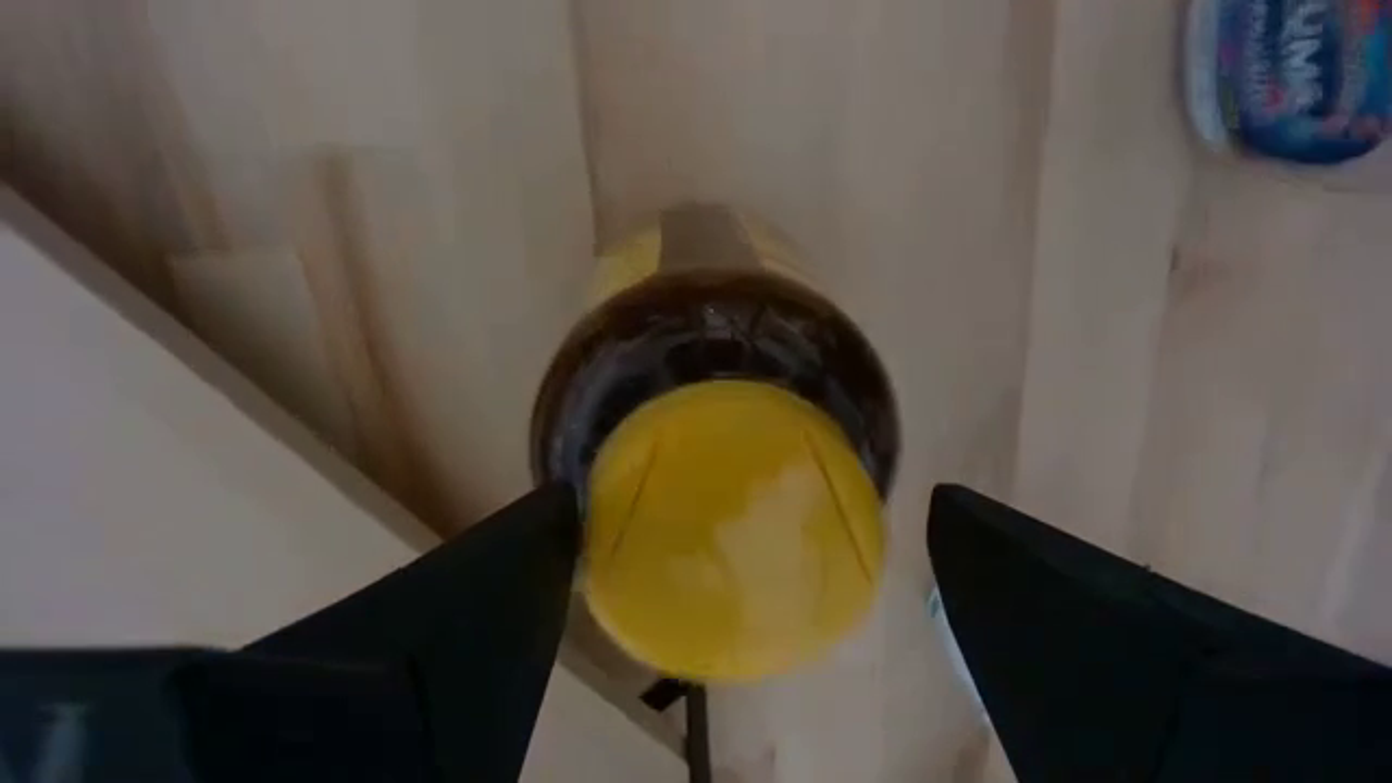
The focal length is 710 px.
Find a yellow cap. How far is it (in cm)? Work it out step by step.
Location: (631, 533)
Endpoints: (734, 381), (734, 679)
Span in the image = 679 - 381 = 298 px
Actual span ≈ 4.3 cm
Distance = focal length × actual span / span in the image = 710 × 4.3 / 298 = 10.2 cm
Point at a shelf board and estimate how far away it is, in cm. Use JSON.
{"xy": [131, 436], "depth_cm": 18.9}
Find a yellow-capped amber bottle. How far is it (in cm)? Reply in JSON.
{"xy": [729, 523], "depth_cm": 9.8}
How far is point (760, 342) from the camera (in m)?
0.11
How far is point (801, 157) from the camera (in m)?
0.21
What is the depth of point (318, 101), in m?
0.20
